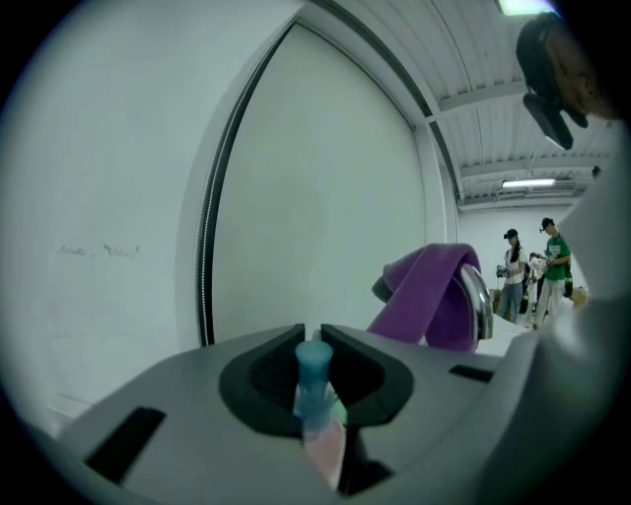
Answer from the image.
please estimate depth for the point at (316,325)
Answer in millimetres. From where the picture was taken, the point at (316,325) is about 422 mm away.
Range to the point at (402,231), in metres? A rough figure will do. The distance from the camera to the point at (402,231) is 0.79 m.
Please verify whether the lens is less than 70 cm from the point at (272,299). yep
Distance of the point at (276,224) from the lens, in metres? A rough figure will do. The z-distance from the camera to the point at (276,224) is 0.34 m.
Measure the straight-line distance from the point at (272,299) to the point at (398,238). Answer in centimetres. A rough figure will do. The point at (272,299) and the point at (398,238) are 73 cm apart.
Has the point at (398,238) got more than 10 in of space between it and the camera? yep
